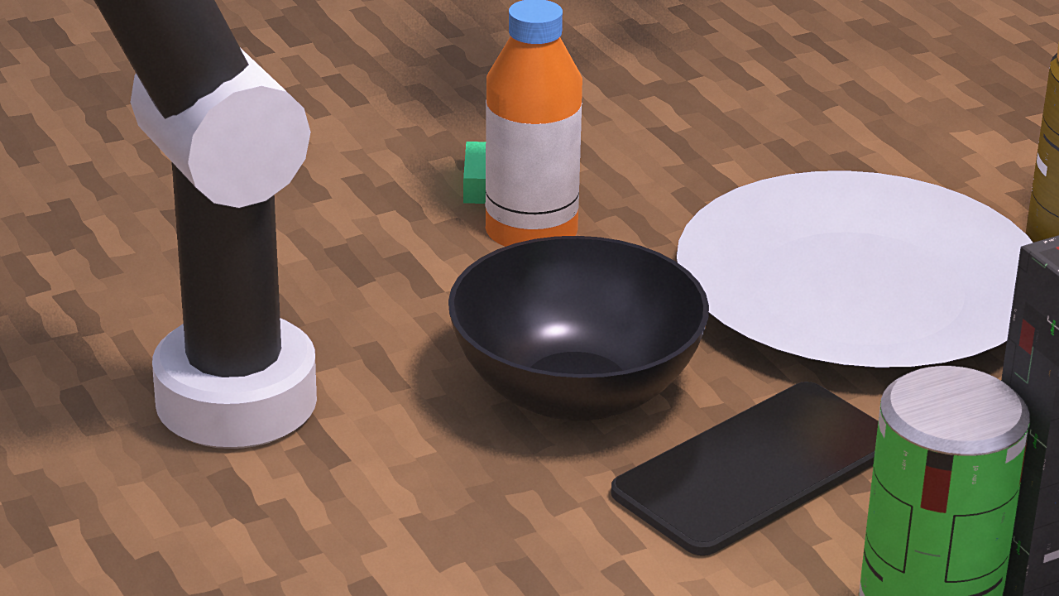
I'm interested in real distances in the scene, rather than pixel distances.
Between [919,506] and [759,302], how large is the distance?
30.5 cm

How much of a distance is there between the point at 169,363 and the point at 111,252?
0.581 ft

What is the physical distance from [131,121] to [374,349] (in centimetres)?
30.4

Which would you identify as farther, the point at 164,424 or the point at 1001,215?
the point at 1001,215

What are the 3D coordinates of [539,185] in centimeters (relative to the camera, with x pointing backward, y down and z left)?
(-140.7, -6.4, -0.5)

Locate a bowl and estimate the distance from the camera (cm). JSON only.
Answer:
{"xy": [577, 324], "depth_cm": 134.7}

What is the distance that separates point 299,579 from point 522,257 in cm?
24.9

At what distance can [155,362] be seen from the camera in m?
1.27

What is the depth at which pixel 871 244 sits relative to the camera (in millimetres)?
1436

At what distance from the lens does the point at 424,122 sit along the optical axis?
1.56 m

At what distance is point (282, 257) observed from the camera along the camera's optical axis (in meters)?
1.42

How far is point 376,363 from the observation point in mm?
1332

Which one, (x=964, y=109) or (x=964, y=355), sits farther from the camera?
(x=964, y=109)

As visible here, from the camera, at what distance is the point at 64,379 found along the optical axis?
51.75 inches

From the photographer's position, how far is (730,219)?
1.44 meters

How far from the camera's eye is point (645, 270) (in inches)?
52.62

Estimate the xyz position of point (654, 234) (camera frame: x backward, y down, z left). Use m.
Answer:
(-1.449, -0.037, -0.074)

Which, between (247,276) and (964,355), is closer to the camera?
(247,276)

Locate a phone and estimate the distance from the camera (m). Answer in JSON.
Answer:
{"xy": [749, 468], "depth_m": 1.243}
